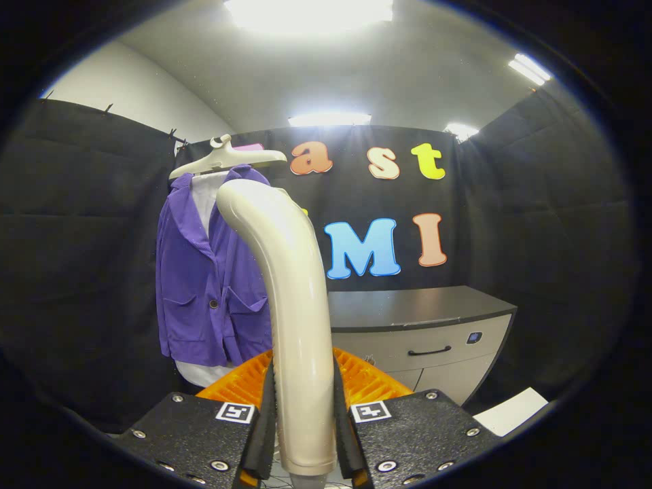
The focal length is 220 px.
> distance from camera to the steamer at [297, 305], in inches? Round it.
4 inches.
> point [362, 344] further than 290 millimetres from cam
Yes.
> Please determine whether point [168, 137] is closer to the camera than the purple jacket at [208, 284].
No.
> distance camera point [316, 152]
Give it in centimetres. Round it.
111 centimetres.
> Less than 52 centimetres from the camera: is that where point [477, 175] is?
No.
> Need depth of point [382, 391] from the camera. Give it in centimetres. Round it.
8 centimetres.
